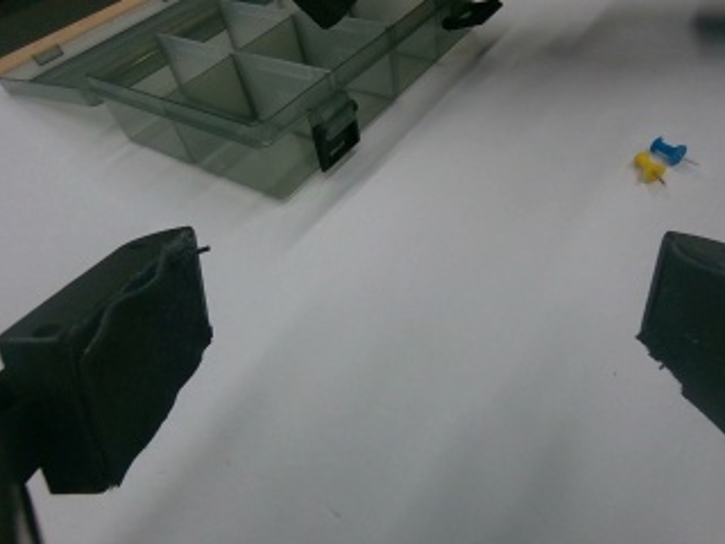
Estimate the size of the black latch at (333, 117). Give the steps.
Actual span ≈ 2.8 cm
Edges: (330, 97), (341, 155)
Span in the image = √((341 − 330)² + (155 − 97)²) = 59 px
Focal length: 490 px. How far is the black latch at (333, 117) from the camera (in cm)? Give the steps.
Distance = focal length × actual span / span in the image = 490 × 2.8 / 59 = 23.3 cm
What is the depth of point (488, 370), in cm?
16.4
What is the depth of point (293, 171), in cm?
22.7
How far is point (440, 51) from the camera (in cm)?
29.2
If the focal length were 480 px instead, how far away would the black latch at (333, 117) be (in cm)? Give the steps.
Distance = focal length × actual span / span in the image = 480 × 2.8 / 59 = 22.8 cm
